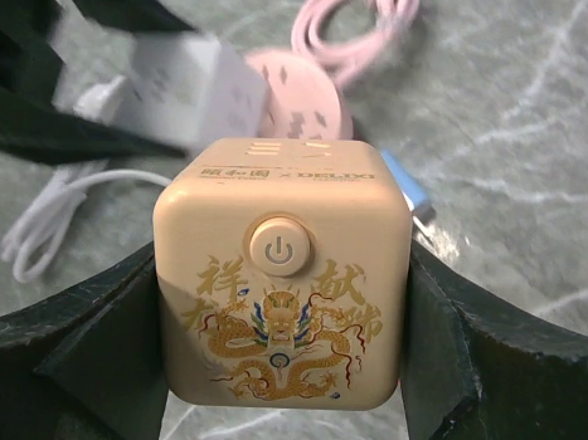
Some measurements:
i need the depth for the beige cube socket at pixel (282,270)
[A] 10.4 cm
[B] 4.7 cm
[A]

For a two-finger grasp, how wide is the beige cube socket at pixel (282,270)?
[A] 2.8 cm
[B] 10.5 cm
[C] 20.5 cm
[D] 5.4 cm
[D]

